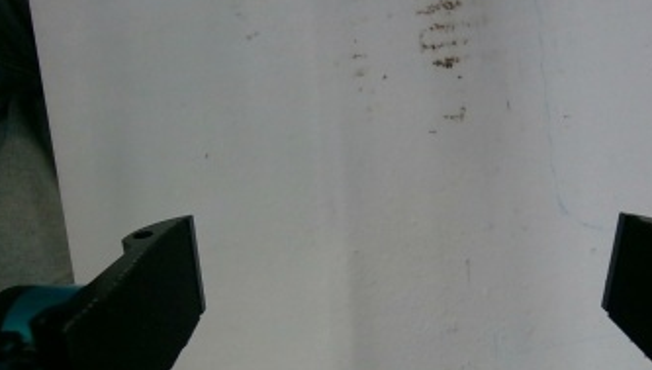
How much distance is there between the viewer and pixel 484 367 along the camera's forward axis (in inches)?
10.27

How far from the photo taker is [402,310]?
0.261 m

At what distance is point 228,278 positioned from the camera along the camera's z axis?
26.0 cm

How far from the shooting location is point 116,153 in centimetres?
25.9

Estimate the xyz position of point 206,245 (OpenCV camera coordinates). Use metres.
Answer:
(-0.071, 0.037, 0.260)

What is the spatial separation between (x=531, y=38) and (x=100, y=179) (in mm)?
275

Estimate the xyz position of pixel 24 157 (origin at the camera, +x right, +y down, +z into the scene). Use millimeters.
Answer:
(-224, -20, 332)

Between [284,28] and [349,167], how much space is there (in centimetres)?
9.1

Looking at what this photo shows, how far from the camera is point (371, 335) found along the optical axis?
0.261 meters

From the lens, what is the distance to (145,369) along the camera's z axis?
0.077m

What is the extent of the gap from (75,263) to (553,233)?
294mm

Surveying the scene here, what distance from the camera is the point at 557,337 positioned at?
261mm

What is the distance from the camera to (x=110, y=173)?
0.259 meters

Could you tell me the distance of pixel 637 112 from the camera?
0.857 feet

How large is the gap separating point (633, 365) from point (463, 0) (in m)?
0.261

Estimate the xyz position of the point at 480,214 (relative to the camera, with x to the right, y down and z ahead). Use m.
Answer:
(0.097, 0.018, 0.261)

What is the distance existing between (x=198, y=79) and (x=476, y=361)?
0.245 metres

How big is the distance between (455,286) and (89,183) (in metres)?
0.230
